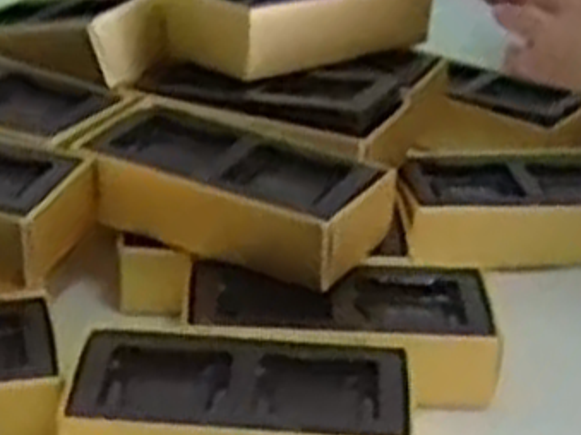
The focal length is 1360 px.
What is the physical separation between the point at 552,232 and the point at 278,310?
13.9cm

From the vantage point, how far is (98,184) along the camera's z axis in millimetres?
531

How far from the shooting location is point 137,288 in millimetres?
533

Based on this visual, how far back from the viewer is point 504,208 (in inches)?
22.71

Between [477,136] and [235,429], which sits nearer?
[235,429]

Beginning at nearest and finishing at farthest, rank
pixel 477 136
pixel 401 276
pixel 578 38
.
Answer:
pixel 401 276 → pixel 477 136 → pixel 578 38

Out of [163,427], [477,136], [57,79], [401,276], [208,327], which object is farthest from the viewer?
[477,136]

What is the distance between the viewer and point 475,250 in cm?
57.3

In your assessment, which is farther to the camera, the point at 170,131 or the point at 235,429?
the point at 170,131

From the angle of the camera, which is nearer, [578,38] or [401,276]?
[401,276]

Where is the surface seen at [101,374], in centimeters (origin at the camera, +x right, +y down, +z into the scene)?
(-6.4, 5.3, 46.3)

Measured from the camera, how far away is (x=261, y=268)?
0.51 metres

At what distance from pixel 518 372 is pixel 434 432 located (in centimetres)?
4.3

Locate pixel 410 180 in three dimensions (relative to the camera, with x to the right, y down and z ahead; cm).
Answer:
(5.2, -1.6, 58.8)

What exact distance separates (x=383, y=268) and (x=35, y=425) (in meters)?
0.15

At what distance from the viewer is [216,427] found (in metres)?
0.43

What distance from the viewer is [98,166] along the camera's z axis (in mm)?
527

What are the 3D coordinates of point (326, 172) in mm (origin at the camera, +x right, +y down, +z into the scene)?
(14, -18, 532)

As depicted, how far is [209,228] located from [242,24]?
0.316ft

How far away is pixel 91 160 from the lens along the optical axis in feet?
1.73

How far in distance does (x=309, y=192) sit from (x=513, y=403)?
0.12 meters

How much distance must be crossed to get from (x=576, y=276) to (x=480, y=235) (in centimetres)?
4.4

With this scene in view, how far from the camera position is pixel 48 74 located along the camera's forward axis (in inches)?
23.21
